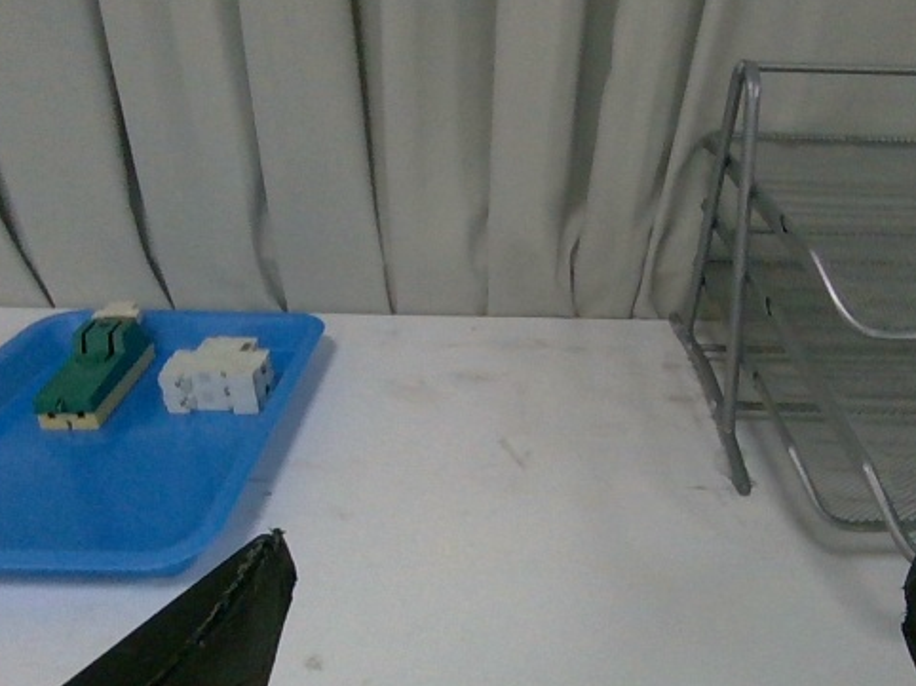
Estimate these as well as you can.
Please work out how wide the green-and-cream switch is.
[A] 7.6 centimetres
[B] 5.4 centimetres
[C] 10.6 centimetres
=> B
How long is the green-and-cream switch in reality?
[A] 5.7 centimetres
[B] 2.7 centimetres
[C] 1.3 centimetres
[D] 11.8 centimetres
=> D
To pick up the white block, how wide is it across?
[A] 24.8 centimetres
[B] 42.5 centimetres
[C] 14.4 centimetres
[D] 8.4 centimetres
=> D
